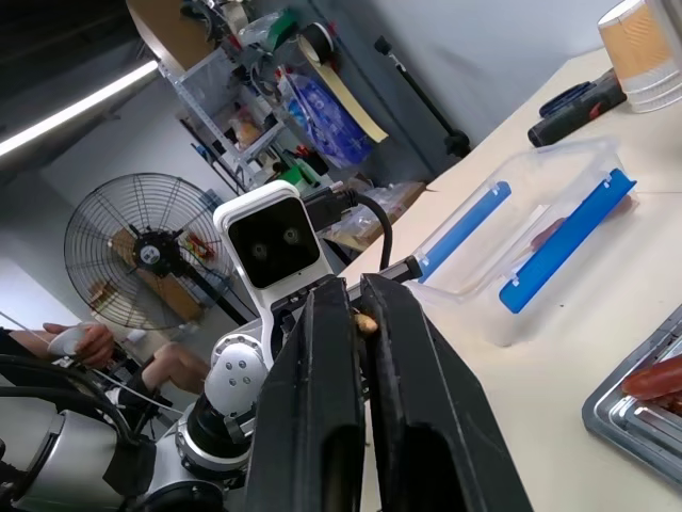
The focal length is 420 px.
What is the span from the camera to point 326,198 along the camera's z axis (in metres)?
0.23

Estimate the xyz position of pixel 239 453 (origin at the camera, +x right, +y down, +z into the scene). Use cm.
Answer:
(-7.4, 15.4, 32.2)

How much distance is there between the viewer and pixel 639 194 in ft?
1.25

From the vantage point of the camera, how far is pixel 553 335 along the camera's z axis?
0.33 meters

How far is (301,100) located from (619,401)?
4.476 feet

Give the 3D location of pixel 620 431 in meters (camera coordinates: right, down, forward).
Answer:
(0.156, 0.097, 0.226)

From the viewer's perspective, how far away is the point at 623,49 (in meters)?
0.47

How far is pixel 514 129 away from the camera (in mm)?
734

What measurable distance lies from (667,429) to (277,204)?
0.23 m

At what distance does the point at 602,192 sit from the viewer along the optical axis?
1.115 ft

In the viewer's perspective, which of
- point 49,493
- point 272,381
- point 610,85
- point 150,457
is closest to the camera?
point 272,381

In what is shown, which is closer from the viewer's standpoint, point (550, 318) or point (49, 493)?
point (49, 493)

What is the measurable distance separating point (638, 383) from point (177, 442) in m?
0.31

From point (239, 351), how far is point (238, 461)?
0.319ft

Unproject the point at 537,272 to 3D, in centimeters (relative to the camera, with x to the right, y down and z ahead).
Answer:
(15.7, 1.4, 32.2)

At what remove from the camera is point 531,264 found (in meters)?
0.32

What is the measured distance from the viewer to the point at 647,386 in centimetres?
22.4

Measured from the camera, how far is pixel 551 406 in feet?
0.92

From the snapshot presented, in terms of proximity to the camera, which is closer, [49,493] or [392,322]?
[392,322]

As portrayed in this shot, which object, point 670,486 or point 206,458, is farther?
point 206,458

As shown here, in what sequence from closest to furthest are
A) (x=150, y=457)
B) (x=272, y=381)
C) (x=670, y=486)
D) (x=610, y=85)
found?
(x=272, y=381)
(x=670, y=486)
(x=150, y=457)
(x=610, y=85)

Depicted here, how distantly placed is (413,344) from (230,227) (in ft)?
0.51

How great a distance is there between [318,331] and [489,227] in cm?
44.9
